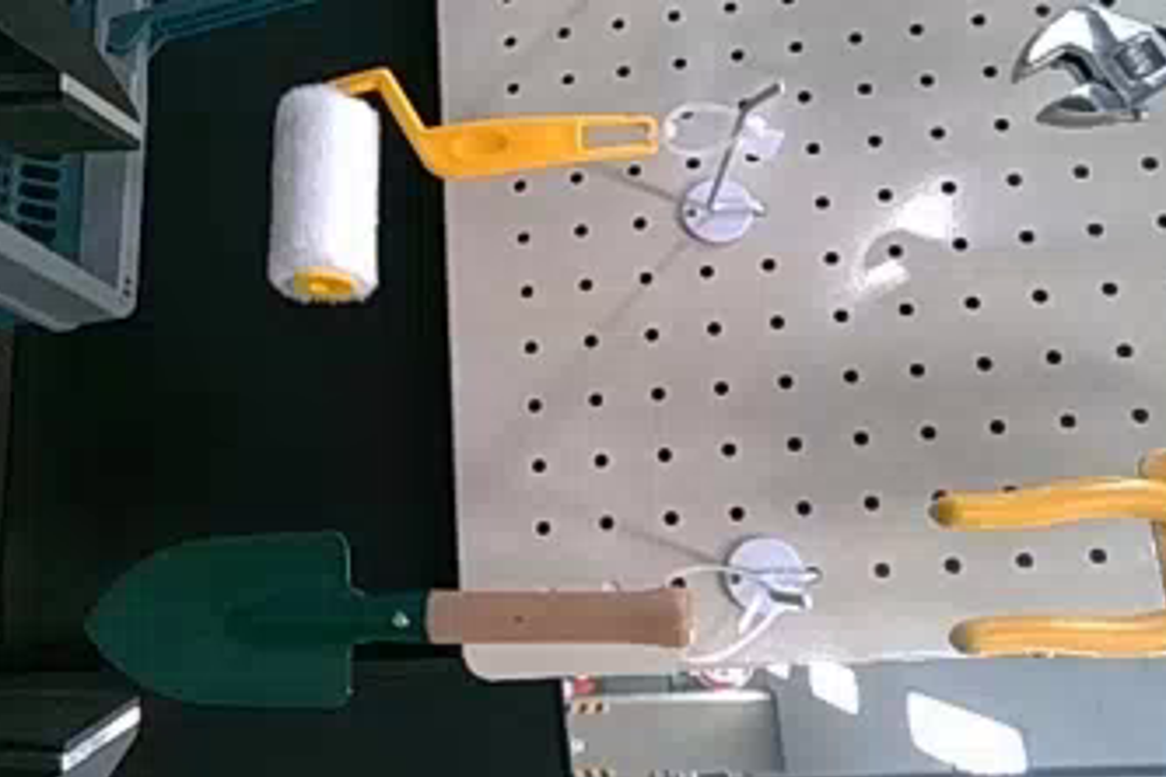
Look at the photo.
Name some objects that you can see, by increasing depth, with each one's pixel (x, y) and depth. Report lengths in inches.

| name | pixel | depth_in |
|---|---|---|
| green garden trowel | [250, 621] | 10.6 |
| white paint roller | [327, 148] | 11.8 |
| white pegboard hook | [765, 575] | 12.9 |
| white pegboard hook | [716, 211] | 14.3 |

